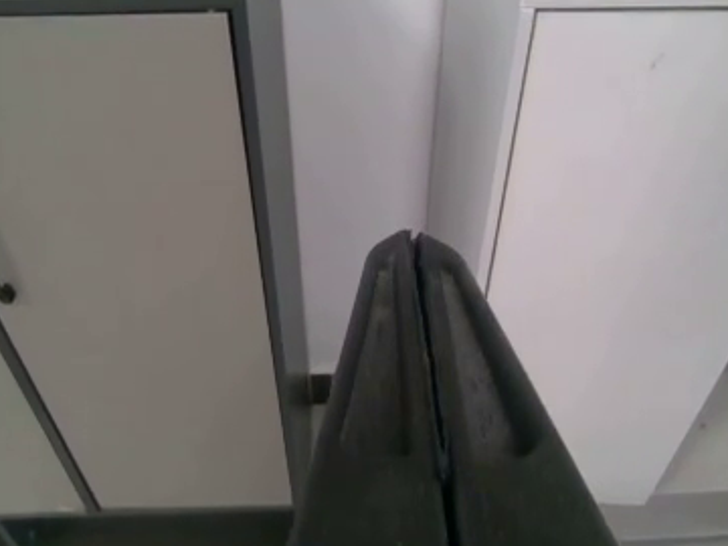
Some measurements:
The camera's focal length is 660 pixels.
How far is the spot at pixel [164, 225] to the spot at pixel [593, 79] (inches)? 12.7 in.
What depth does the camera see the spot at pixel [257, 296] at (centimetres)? 55.2 cm.
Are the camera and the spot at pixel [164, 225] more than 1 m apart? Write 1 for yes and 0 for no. 0
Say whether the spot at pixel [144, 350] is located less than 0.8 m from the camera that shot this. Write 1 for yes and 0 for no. 1
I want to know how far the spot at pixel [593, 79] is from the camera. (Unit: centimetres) 44.5 cm.
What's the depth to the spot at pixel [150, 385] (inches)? 24.6 in.
